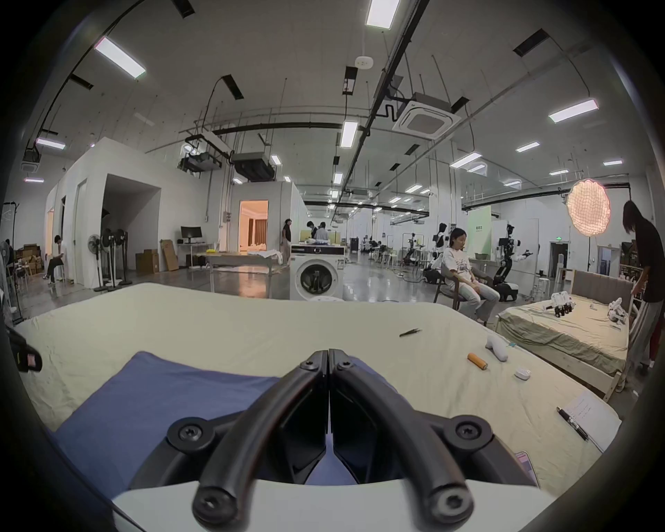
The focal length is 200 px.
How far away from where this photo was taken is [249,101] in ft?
14.086

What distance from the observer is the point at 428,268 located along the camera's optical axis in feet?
15.623

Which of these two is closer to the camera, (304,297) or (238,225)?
(304,297)

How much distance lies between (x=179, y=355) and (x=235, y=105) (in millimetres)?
7160

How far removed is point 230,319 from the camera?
2.289 feet

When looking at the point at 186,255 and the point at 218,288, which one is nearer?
the point at 218,288

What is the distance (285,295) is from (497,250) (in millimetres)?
4412

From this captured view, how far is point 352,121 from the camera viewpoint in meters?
3.375

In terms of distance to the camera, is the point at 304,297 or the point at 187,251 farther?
the point at 187,251

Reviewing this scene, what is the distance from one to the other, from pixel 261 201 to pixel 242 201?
2.398 ft

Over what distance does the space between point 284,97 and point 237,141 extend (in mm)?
2453

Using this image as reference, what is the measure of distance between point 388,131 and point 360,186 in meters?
2.767

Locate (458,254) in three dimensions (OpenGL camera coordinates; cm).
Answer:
(147.9, 13.9, -201.8)

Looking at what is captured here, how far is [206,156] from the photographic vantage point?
4.600m

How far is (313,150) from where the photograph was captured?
304.33 inches

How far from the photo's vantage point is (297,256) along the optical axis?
83.55 inches

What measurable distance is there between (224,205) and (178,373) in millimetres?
7235

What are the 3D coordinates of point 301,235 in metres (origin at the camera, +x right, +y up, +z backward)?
(-1.249, 1.217, -7.628)

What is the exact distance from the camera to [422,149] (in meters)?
6.936

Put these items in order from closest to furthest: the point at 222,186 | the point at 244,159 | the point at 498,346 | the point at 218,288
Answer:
the point at 498,346 → the point at 218,288 → the point at 244,159 → the point at 222,186

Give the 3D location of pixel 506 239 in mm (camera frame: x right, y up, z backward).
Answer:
(3493, 539, -2935)

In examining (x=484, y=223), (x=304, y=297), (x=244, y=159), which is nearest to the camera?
(x=304, y=297)

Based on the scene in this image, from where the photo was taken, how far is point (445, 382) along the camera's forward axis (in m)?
0.373
